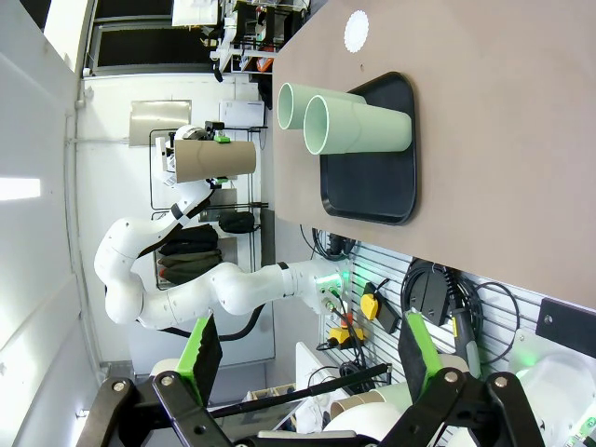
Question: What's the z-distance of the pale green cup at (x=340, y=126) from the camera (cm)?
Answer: It's roughly 44.4 cm from the lens.

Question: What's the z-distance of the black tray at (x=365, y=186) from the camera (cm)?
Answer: It's roughly 65.6 cm from the lens.

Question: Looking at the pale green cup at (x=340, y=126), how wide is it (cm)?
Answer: My estimate is 7.4 cm.

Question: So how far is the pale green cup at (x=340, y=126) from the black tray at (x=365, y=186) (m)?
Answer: Close to 0.231 m.

